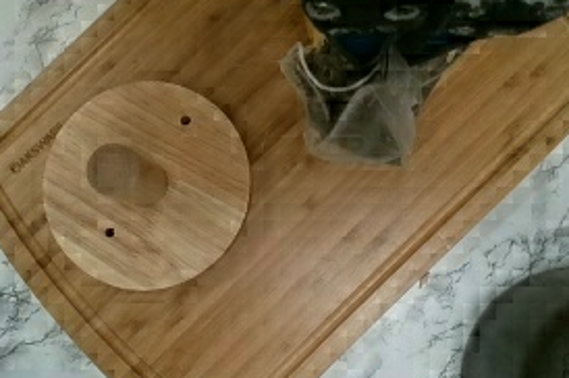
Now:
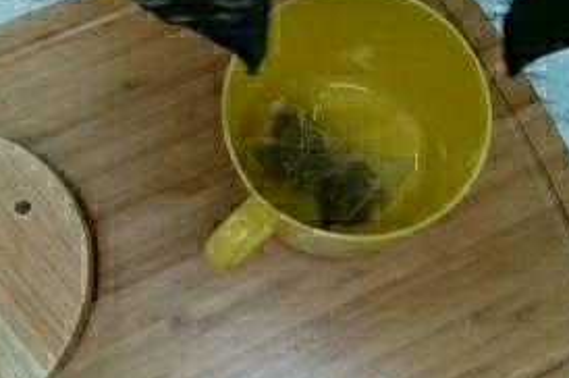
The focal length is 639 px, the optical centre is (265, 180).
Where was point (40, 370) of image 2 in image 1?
[239, 213]
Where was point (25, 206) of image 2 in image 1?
[187, 119]
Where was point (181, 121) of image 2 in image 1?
[259, 29]
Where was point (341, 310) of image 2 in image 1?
[414, 114]
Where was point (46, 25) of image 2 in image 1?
out of view
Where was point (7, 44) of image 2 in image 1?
[119, 21]
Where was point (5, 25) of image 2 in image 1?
[111, 8]
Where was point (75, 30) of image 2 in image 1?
out of view
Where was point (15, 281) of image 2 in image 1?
[200, 166]
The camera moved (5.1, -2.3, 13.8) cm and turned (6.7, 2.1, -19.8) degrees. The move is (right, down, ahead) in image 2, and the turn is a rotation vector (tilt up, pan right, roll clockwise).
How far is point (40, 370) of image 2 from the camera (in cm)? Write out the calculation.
Match in image 1: (239, 213)
Lens distortion: small
Without the rotation = (239, 213) rotated by (-6.7, -2.1, 19.8) degrees = (193, 272)
Shift in x = 193 - 40 = 153 px
Pixels from centre = 193 - 265 = -72 px
Depth = (focal length · move right - pixels from centre · move ahead) / shift = (639 · 5.1 - (-72) · 13.8) / 153 = (3258.9 - (-993.6)) / 153 = 4252.5 / 153 = 27.8 cm
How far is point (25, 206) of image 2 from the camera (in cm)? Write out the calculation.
Match in image 1: (187, 119)
Lens distortion: small
Without the rotation = (187, 119) rotated by (-6.7, -2.1, 19.8) degrees = (177, 166)
Shift in x = 177 - 25 = 152 px
Pixels from centre = 177 - 265 = -88 px
Depth = (focal length · move right - pixels from centre · move ahead) / shift = (639 · 5.1 - (-88) · 13.8) / 152 = (3258.9 - (-1214.4)) / 152 = 4473.3 / 152 = 29.4 cm
